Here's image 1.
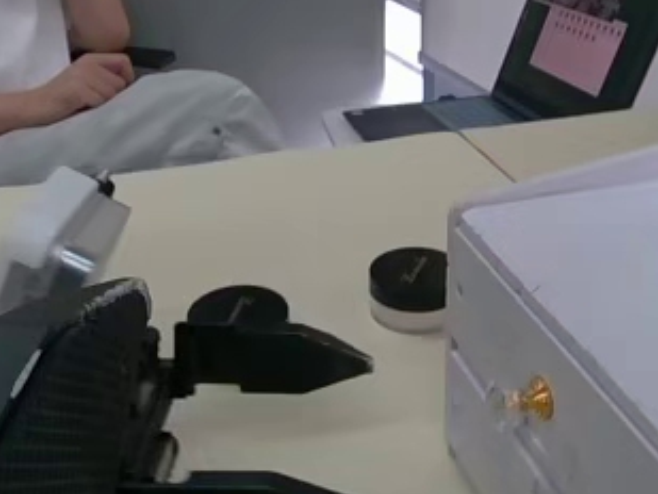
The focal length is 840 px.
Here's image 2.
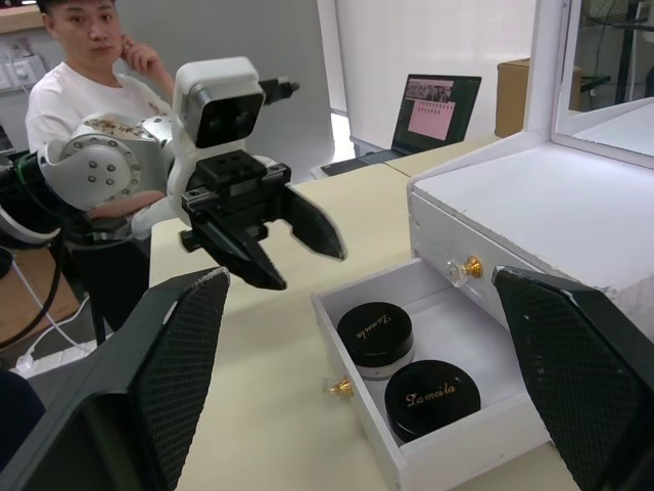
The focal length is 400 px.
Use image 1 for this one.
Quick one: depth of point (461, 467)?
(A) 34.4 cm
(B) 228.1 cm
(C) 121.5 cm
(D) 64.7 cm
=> A
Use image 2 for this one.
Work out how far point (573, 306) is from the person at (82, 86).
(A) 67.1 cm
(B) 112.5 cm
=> B
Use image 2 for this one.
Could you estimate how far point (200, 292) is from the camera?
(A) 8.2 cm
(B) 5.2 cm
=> A
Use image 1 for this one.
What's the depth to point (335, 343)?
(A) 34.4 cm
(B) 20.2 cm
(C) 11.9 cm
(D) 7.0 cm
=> A
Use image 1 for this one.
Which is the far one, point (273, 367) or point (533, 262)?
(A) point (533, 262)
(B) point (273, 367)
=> B
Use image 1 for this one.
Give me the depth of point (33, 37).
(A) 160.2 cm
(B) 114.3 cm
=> B
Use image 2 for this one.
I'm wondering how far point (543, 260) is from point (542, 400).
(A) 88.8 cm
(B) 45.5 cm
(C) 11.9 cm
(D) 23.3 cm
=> C
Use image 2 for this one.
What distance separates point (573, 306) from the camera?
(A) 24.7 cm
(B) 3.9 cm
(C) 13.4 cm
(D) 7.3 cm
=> D
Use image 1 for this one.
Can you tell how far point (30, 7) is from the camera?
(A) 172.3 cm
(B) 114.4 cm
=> B
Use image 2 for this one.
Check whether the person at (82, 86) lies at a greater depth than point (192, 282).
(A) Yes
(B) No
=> A
